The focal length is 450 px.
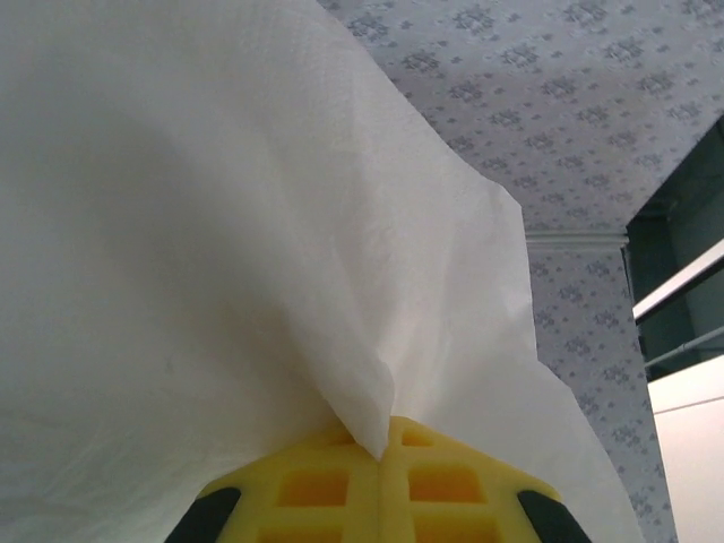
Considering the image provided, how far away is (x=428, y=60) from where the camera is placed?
1.946 ft

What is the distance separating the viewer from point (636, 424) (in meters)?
0.84

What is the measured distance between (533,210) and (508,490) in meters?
0.94

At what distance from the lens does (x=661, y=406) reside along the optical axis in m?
2.61

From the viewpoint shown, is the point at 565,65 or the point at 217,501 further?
the point at 565,65

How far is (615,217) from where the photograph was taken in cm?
93.1

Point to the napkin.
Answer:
(227, 226)

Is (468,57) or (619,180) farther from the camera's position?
(619,180)

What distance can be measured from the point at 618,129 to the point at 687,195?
3.65 m

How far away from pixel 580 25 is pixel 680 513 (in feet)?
8.36

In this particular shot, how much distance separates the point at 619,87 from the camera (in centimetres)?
61.9

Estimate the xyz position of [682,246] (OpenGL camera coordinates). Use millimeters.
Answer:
(2536, 210, -3533)

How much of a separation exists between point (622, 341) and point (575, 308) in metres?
0.11

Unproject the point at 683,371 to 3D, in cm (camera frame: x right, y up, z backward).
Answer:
(182.8, -57.5, -253.6)

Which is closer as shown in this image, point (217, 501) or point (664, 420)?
point (217, 501)

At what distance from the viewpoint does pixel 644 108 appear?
2.132 feet

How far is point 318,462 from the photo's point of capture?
71 mm

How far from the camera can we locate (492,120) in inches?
27.25
